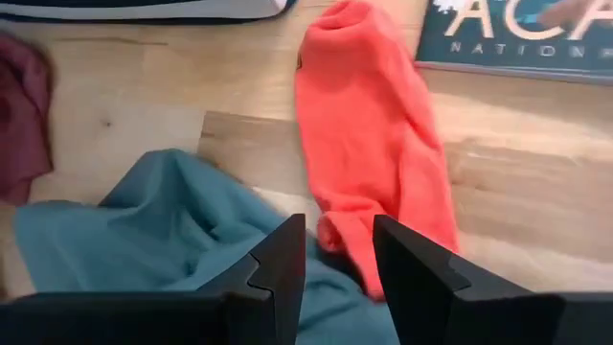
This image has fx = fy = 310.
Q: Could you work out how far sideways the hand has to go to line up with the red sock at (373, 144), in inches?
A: right by 0.8 in
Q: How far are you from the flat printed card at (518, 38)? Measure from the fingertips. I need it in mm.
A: 124 mm
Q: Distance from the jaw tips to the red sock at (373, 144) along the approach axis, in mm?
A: 61 mm
